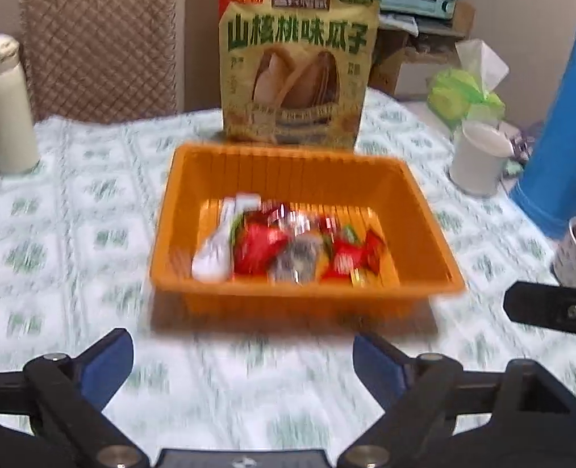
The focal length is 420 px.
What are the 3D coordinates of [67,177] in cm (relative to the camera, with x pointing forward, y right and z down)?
(49.3, -28.3, -7.4)

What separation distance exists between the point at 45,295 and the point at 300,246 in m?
0.26

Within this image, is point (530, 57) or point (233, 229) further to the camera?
point (530, 57)

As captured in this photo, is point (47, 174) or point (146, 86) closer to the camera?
point (47, 174)

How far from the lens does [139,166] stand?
53.2 cm

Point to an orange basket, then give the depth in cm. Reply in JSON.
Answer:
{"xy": [420, 220], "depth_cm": 43.7}

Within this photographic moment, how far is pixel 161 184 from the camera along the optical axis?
1.673 ft

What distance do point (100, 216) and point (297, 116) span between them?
0.937 ft

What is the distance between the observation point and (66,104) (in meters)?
1.04

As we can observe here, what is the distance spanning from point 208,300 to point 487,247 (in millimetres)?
364

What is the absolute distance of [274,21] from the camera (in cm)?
46.1

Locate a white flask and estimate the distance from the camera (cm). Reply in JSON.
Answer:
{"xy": [5, 106], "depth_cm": 42.3}

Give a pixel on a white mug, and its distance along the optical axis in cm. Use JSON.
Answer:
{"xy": [482, 157], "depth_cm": 54.7}

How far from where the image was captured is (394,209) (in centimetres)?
48.8

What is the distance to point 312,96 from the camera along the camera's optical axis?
53.3 centimetres

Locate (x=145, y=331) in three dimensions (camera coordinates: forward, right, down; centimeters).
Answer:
(35.5, -12.5, 8.8)

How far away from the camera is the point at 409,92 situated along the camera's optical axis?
1.38 m

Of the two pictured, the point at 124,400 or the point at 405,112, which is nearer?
the point at 124,400

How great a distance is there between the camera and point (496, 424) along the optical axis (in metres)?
0.07

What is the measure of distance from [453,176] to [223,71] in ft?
1.19
